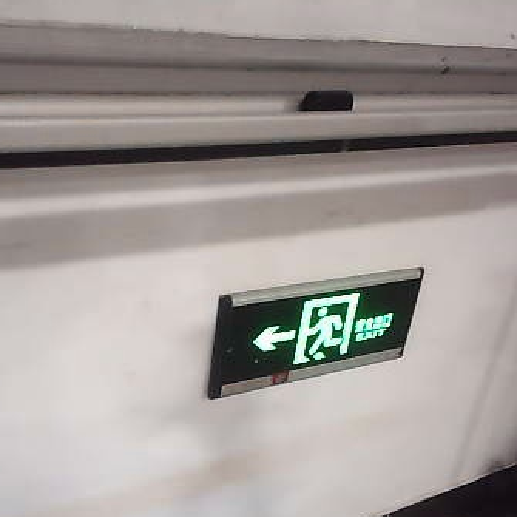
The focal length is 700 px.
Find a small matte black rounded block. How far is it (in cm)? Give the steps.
Position in the image: (329, 102)
Opposite edges: (301, 101), (354, 101)
Size in the image = 354 − 301 = 53 px
Real size ≈ 3.6 cm
Distance from the camera = focal length × real size / size in the image = 700 × 3.6 / 53 = 47.5 cm
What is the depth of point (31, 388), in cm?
85.3
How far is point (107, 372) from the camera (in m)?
0.903
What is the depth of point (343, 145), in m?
0.447
